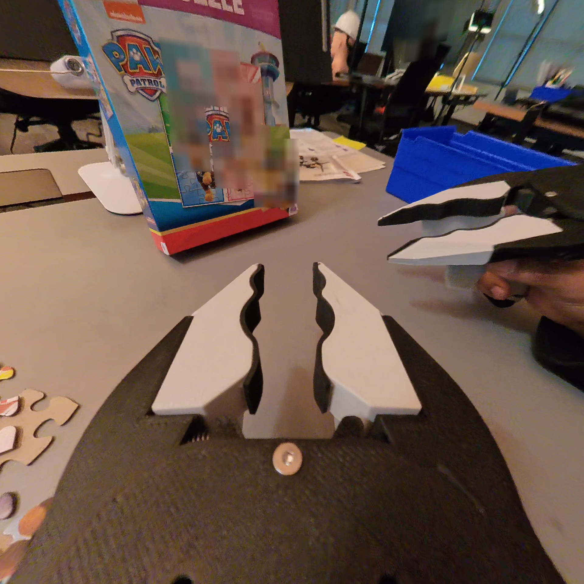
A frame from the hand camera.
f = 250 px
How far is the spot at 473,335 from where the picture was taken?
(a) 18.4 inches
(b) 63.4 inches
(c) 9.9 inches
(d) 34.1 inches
(c) 9.9 inches
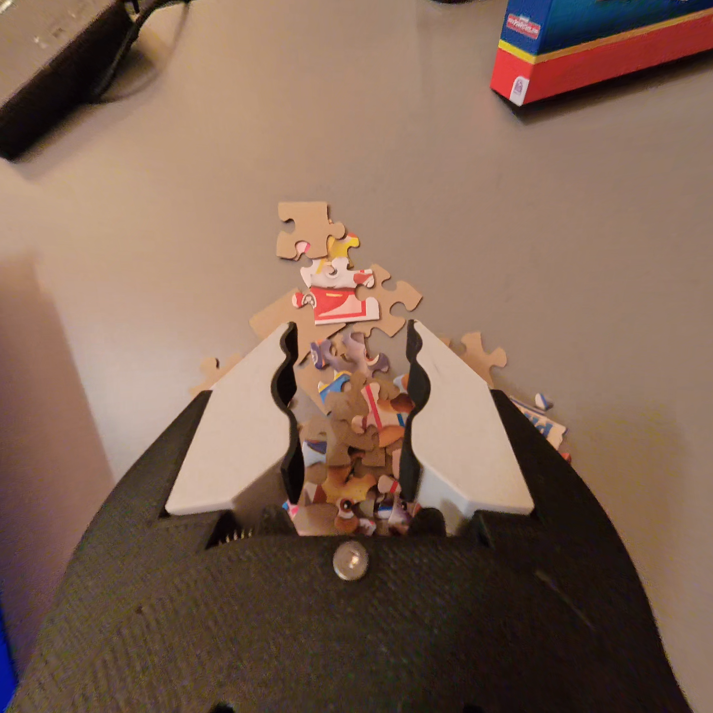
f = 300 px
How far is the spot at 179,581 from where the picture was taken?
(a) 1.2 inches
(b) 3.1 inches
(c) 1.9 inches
(c) 1.9 inches
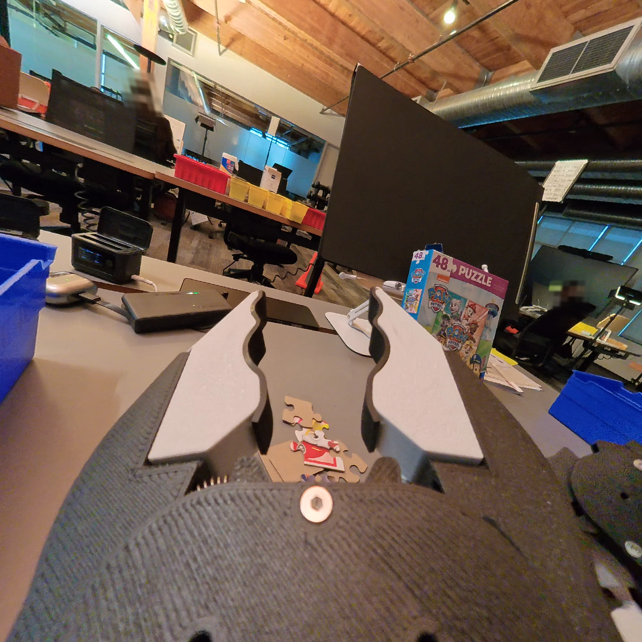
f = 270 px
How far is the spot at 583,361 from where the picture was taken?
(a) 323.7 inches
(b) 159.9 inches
(b) 159.9 inches
